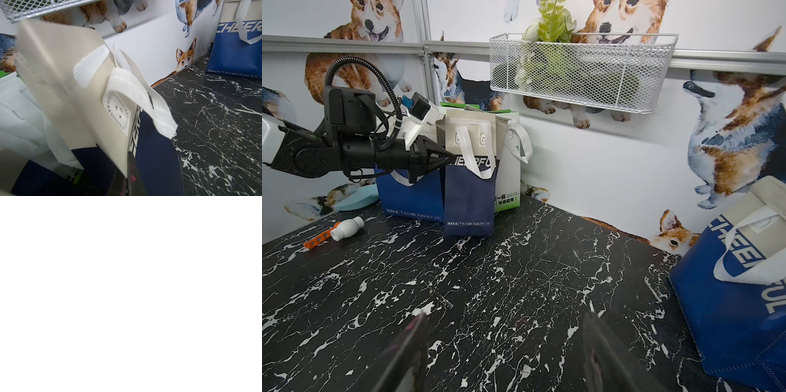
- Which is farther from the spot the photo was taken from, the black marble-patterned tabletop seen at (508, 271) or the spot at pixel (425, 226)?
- The spot at pixel (425, 226)
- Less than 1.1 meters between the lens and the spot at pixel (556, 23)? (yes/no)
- Yes
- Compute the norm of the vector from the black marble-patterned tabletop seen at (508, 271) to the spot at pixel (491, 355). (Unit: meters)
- Around 0.167 meters
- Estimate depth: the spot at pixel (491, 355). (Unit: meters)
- Around 0.361 meters
